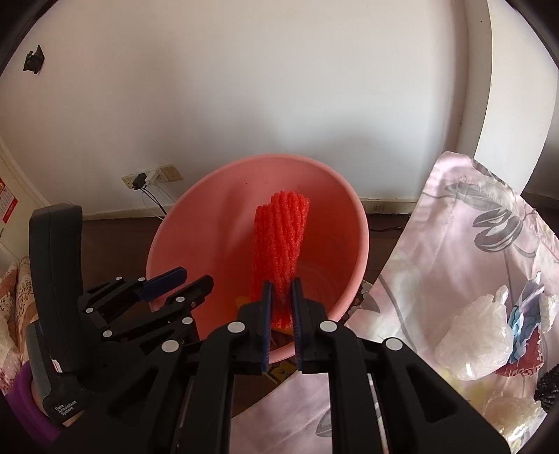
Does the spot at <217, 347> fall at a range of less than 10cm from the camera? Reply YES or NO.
YES
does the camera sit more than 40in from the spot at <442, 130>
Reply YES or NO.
NO
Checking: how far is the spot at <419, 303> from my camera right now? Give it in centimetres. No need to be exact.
The spot at <419, 303> sits about 14cm away.
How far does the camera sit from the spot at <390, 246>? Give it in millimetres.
That's 692mm.
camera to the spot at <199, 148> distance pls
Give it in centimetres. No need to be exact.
I'd estimate 67cm.
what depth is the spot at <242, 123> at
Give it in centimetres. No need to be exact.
It's 57cm away.
